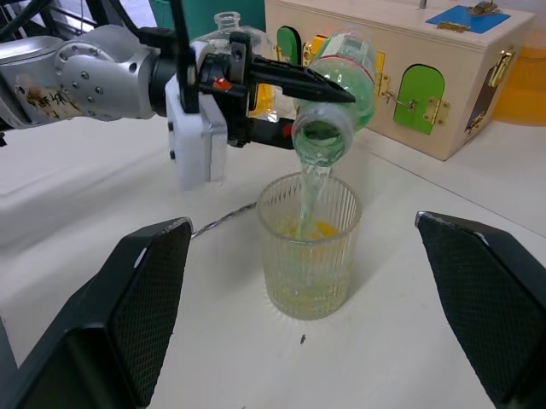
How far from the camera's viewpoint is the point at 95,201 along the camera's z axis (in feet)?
1.226

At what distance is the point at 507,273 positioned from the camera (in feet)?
0.214

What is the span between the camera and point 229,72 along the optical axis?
21.4 cm

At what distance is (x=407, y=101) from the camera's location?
1.258ft

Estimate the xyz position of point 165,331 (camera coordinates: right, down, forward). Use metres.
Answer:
(-0.025, 0.030, 0.078)

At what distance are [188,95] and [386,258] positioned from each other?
21.6 cm

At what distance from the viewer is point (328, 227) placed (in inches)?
9.94

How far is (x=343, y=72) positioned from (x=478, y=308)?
0.704ft

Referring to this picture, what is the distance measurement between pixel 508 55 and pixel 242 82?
323 mm

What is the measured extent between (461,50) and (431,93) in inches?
2.01

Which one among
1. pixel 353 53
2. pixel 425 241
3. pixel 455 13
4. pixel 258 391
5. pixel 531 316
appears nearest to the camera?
pixel 531 316

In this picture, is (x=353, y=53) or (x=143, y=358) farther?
(x=353, y=53)

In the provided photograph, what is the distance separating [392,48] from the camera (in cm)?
36.7

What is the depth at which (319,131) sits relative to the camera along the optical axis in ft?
0.761

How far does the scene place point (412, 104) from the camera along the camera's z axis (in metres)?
0.372

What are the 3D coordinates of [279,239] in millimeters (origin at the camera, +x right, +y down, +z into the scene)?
(4, 23, 203)

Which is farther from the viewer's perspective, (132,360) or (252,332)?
(252,332)
